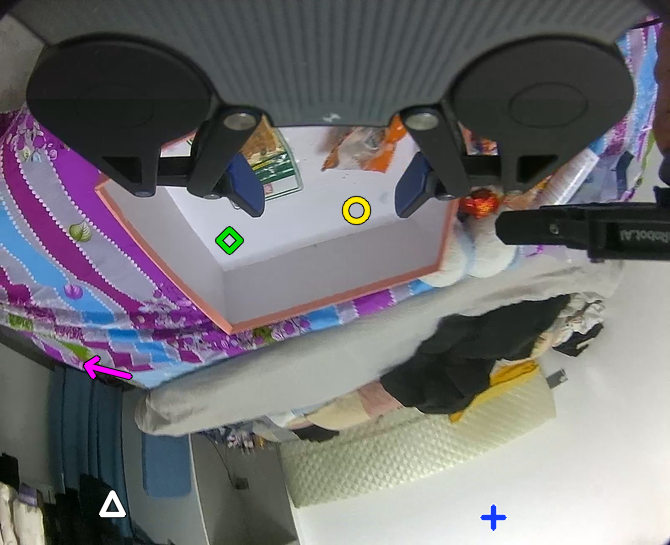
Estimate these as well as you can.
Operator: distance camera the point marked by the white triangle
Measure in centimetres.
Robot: 136
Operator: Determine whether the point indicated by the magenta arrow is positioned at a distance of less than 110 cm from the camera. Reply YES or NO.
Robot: YES.
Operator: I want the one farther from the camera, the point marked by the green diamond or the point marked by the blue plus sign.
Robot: point marked by the blue plus sign
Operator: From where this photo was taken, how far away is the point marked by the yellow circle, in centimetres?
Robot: 47
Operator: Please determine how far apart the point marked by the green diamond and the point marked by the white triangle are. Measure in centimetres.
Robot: 232
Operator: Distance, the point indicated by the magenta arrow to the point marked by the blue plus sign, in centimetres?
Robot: 223
